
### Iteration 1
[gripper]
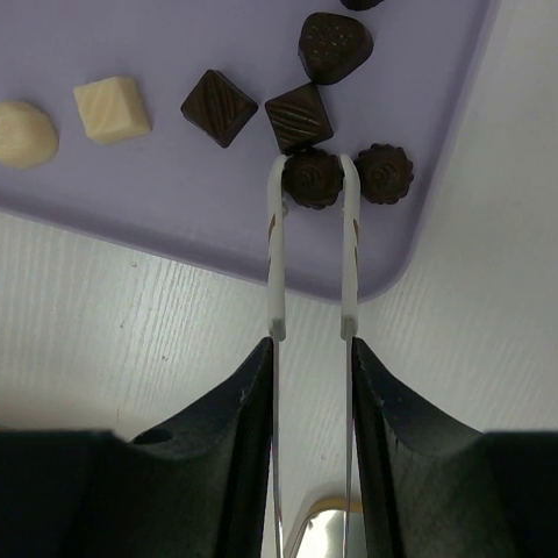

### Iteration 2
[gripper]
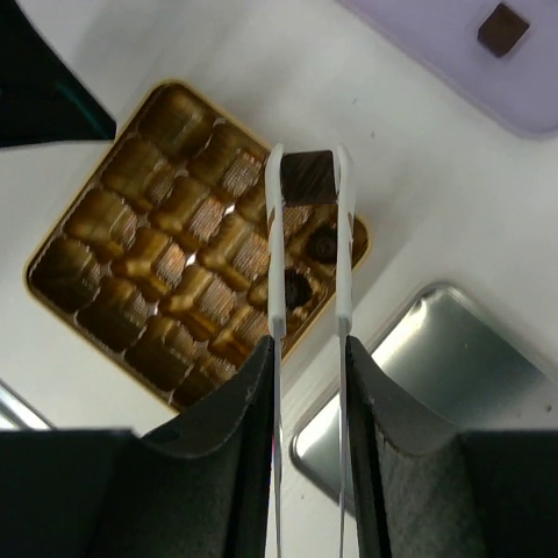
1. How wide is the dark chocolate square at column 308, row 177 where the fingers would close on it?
2.3 cm
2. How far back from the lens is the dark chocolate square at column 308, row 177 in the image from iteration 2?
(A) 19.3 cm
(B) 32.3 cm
(A)
